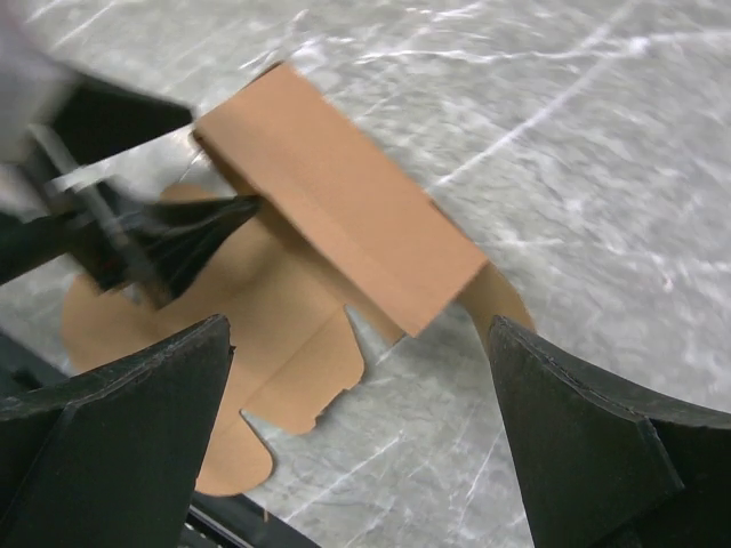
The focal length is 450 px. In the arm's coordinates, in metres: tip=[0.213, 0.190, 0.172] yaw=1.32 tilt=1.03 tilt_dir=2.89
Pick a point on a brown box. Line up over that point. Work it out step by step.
Brown box: pixel (346, 233)
Where the gripper would land: (369, 334)
Error right in the image: about -0.007 m
Error up in the image: about 0.044 m
Image right, in the arm's axes = (cos(yaw), sin(yaw)) = (cos(1.32), sin(1.32)) = (0.248, 0.969)
Image up, in the arm's axes = (-sin(yaw), cos(yaw)) = (-0.969, 0.248)
Move = error right * image right + error up * image up = -0.007 * (0.248, 0.969) + 0.044 * (-0.969, 0.248) = (-0.044, 0.004) m
New position = tip + move = (0.213, 0.190) + (-0.044, 0.004) = (0.169, 0.194) m
Distance to move = sqrt((-0.044)^2 + 0.004^2) = 0.044 m
Lined up already (within 0.02 m)? 0.044 >= 0.02, so no
